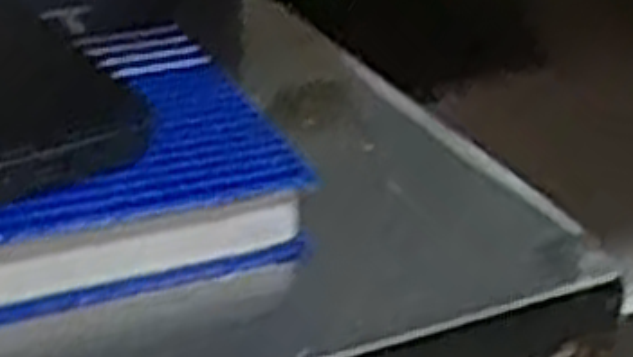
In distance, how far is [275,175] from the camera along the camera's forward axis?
1.335 ft

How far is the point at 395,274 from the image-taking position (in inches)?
16.42

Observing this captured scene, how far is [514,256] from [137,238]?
11.6cm

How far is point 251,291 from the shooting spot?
1.299 ft

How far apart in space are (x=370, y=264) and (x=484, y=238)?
0.038 m

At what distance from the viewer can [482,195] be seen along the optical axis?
1.483 ft

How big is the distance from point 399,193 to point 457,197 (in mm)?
19

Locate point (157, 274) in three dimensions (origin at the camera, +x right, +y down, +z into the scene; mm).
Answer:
(-46, 28, 392)

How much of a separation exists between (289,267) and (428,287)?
4.2 centimetres

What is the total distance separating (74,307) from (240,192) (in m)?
0.062

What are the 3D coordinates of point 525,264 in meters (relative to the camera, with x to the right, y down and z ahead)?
(0.064, 0.026, 0.414)

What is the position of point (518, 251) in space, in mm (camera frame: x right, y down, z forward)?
(63, 23, 423)

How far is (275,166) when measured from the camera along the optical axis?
40.9cm

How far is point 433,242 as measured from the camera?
1.401ft

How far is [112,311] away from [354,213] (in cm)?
9.6

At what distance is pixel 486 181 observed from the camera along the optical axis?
1.505 feet

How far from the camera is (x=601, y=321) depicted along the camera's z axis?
42.5 centimetres

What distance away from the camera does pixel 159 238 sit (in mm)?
400
